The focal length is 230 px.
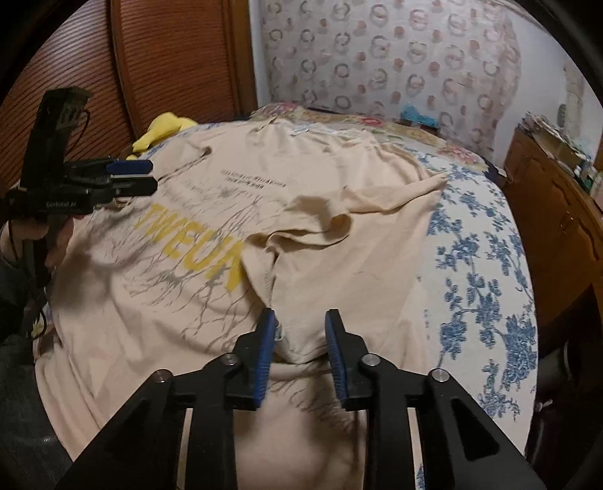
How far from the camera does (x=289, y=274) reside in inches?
6.87

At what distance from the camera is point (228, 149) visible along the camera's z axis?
1.118 ft

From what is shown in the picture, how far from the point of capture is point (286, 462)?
99 millimetres

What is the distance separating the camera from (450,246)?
0.625 ft

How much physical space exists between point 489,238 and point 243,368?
0.260 m

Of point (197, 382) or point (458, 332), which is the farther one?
point (458, 332)

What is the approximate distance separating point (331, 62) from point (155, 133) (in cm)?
174.8

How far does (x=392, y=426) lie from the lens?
0.163ft

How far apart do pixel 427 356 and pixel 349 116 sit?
1419mm

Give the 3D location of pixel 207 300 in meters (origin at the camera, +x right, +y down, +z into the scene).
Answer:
(-0.071, 0.030, 0.174)

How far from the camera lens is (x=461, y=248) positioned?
7.40 inches

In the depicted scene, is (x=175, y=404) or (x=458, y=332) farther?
(x=458, y=332)

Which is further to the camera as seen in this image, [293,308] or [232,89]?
[232,89]

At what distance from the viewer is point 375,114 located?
169.8 cm

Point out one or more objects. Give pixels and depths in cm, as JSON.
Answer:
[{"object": "blue-flowered cover", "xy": [482, 271], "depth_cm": 17.1}]

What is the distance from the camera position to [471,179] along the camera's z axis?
0.870 ft

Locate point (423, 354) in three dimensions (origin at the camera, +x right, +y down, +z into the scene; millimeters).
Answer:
(80, 59, 131)

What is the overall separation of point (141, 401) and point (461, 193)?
341 mm
